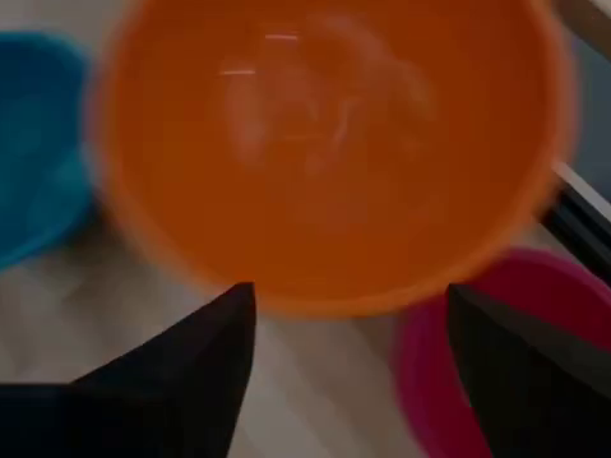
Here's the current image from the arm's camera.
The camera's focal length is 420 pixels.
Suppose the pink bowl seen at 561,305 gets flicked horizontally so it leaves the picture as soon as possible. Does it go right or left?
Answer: right
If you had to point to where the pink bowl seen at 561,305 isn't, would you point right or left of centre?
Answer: left
